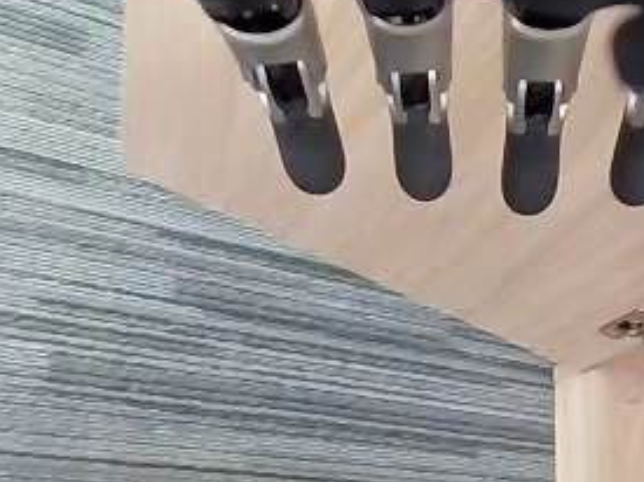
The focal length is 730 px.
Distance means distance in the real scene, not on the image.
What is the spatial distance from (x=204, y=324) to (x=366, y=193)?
16.6 centimetres

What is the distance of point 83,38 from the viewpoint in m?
0.628

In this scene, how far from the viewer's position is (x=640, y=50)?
0.223 feet

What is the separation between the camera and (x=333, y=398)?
0.544 m

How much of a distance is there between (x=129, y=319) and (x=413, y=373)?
8.26 inches

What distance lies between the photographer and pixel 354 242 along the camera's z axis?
53.6 cm

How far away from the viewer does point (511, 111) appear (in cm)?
16.7

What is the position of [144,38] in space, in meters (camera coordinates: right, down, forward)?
(-0.083, -0.096, 0.397)

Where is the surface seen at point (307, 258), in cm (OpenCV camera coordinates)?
(-1.0, 1.5, 58.7)

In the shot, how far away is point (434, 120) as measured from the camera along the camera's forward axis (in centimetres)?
17.8

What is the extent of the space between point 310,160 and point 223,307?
39.3cm

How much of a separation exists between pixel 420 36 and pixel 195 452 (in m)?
0.413

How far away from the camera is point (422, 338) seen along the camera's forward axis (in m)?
0.582

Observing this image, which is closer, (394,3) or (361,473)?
(394,3)

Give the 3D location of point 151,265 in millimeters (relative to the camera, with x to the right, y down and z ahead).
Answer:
(-120, 20, 558)

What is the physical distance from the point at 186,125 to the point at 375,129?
122 mm

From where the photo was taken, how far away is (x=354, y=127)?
1.313 feet

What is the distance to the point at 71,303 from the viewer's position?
0.534 m

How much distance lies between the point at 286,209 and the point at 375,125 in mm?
143
